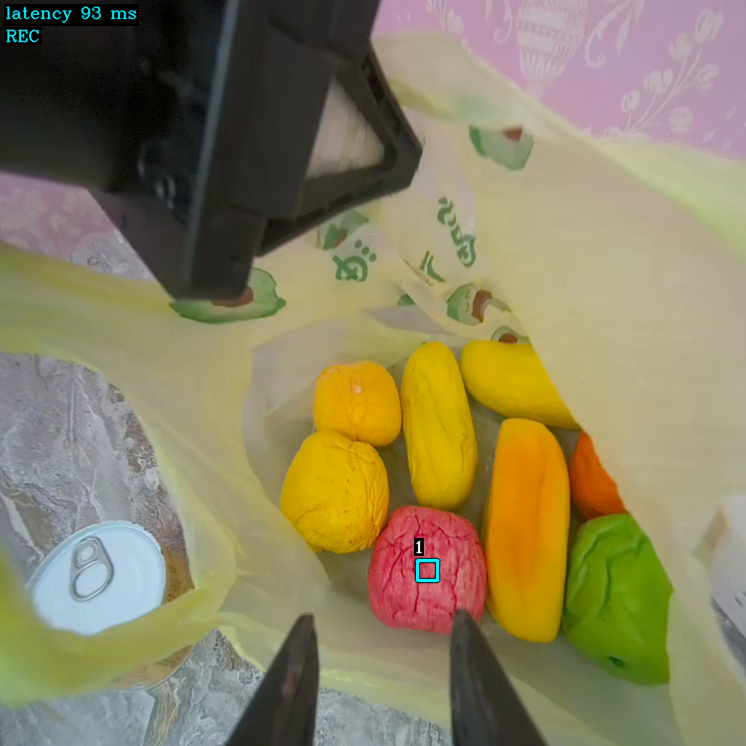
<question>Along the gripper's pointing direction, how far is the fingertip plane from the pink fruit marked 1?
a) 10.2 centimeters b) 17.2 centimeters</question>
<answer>a)</answer>
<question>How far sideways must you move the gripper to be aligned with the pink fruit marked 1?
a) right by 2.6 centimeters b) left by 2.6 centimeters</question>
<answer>a)</answer>
